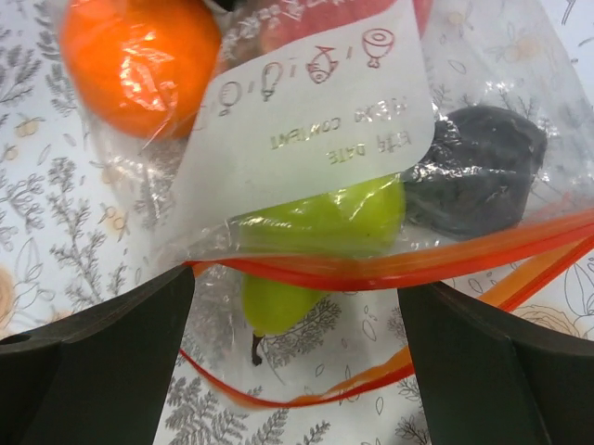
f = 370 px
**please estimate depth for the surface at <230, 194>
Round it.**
0.13m

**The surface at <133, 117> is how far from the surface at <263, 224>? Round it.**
0.09m

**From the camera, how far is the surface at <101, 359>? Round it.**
0.08m

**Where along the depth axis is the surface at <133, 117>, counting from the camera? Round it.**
0.17m

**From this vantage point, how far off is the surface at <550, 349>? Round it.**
0.06m

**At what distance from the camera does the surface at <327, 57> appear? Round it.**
0.12m

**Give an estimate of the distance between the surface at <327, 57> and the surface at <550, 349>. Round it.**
0.10m

